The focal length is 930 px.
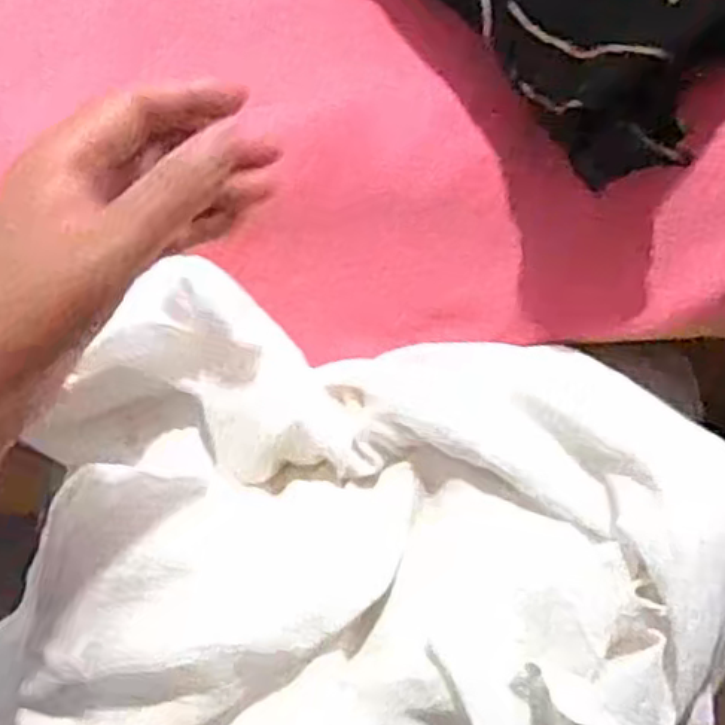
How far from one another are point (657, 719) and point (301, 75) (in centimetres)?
33.5

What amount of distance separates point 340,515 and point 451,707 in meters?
0.10

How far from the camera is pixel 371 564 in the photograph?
45.1 cm

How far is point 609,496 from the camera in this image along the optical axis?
421 millimetres

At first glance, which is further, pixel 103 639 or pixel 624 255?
pixel 624 255

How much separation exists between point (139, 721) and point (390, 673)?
0.12 meters

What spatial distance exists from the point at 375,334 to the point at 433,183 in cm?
8.0

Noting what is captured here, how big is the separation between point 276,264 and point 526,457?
153 mm

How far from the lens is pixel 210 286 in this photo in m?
0.45

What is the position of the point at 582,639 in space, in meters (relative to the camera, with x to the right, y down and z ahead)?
(0.096, 0.120, 0.414)

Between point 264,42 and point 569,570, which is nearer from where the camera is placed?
point 569,570

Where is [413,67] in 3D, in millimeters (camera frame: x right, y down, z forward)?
(25, -147, 455)

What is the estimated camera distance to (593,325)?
47.3cm

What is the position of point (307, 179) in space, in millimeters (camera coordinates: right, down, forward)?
(-27, -90, 453)

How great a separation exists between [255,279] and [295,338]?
3.6cm

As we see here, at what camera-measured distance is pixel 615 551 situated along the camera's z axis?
415 millimetres

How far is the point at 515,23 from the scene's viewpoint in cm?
41.7

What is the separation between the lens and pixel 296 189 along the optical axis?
1.488ft

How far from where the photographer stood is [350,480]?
0.46 m

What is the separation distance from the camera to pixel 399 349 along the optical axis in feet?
1.54
